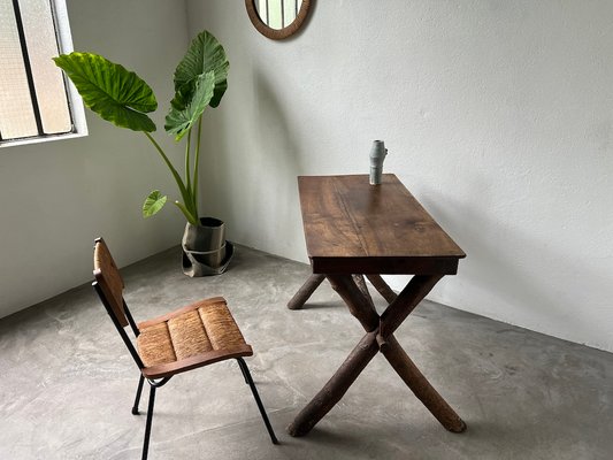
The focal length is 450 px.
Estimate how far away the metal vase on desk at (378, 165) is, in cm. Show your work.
Opposite edges: (381, 140), (371, 185)
Physical size ~ 22.7 cm
Apparent size = sqrt((381 - 371)**2 + (185 - 140)**2) = 46 px
Depth = focal length * physical size / apparent size = 450 * 22.7 / 46 = 222.1 cm
